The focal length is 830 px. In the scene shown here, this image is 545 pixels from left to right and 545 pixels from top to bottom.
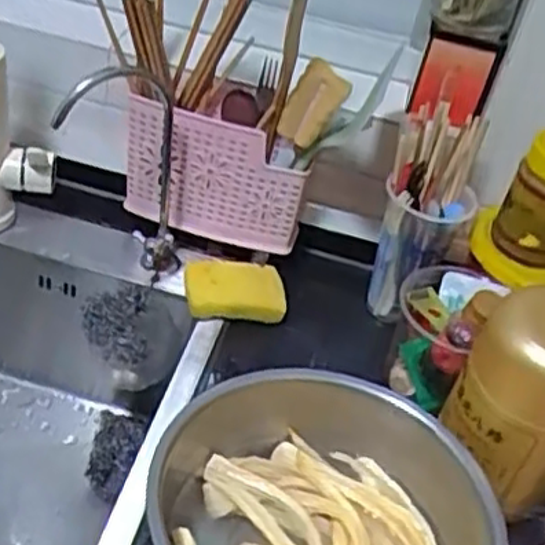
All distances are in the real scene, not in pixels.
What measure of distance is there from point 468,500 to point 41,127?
0.595 metres

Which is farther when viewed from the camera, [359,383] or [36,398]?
[36,398]

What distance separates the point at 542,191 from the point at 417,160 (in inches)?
4.46

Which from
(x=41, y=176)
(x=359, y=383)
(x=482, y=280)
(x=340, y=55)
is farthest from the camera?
(x=340, y=55)

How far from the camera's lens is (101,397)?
36.24 inches

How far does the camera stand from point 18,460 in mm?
890

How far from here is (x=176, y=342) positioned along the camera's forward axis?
81.5cm

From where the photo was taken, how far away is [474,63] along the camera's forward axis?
777 millimetres

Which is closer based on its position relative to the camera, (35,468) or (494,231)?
(494,231)

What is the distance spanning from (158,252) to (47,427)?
0.848 ft

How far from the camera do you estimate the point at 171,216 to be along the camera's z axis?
0.847 m

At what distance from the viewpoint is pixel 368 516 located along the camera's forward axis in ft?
2.068

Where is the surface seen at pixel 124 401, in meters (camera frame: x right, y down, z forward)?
(-0.166, 0.144, 0.912)

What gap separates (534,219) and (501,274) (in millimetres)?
55

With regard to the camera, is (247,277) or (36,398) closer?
(247,277)

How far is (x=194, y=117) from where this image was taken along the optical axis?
777 mm

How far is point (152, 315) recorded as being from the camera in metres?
0.828

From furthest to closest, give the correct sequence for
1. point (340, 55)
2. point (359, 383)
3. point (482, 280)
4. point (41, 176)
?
point (340, 55)
point (41, 176)
point (482, 280)
point (359, 383)

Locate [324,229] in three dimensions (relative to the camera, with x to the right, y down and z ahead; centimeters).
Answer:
(5.3, -4.4, 87.1)

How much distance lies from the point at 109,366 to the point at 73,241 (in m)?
0.149

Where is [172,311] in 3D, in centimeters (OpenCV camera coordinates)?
(-10.0, 3.9, 82.0)

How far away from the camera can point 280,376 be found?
652 mm

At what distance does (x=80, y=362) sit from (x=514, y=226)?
1.556 ft
